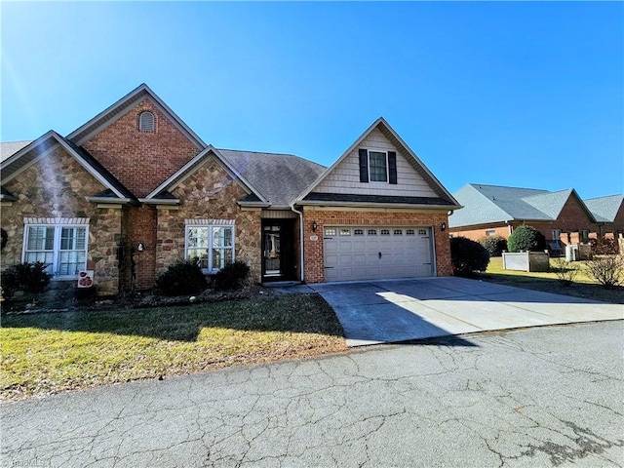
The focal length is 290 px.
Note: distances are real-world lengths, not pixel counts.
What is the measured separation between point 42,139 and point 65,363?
27.5ft

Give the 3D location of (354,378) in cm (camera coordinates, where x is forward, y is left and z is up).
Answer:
(393, -57, -195)

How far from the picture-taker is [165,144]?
39.4ft

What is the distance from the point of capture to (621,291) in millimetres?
9688

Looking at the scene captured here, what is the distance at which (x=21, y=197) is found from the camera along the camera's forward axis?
9.22 meters

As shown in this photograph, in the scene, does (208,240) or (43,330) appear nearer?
(43,330)

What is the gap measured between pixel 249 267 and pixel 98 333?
540cm

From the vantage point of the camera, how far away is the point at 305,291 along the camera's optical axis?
9.95m

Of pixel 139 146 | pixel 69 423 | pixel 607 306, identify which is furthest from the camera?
pixel 139 146

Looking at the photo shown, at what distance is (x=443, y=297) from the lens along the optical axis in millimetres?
8844

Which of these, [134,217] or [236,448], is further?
[134,217]

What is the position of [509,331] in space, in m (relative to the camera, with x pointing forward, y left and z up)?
(5.80, -3.93, -1.95)

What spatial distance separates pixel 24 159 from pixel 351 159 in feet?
37.4

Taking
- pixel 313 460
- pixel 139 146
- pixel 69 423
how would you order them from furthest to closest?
pixel 139 146 > pixel 69 423 > pixel 313 460

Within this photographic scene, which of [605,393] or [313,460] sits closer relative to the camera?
[313,460]

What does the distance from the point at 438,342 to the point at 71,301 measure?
398 inches

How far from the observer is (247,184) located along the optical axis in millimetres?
11133

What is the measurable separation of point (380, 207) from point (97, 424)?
10995 mm

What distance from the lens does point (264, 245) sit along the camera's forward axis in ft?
48.0

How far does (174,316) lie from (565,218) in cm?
3527

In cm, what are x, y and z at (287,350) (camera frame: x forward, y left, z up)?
(498, 42, -199)

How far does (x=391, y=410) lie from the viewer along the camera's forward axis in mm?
3150

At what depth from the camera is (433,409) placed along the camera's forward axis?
3.18 m
